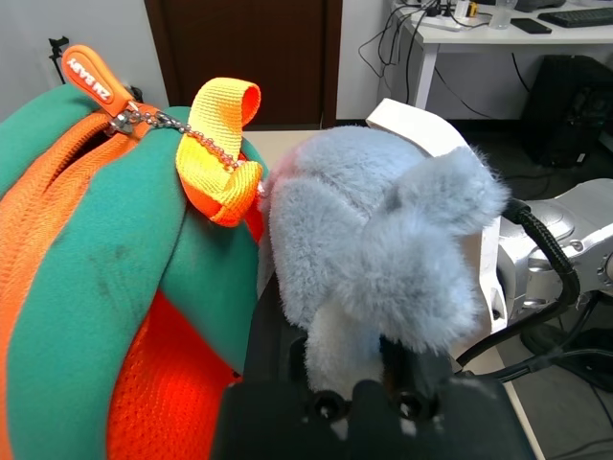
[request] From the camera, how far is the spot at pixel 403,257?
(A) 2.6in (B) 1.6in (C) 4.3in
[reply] (A)
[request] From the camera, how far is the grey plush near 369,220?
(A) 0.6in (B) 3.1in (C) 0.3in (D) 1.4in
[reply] (B)
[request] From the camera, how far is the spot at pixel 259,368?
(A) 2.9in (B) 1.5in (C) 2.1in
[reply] (A)
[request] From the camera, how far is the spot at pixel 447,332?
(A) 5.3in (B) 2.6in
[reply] (B)
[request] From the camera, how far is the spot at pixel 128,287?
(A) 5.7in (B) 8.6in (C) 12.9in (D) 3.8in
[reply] (D)
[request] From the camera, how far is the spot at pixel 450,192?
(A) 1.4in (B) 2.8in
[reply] (B)
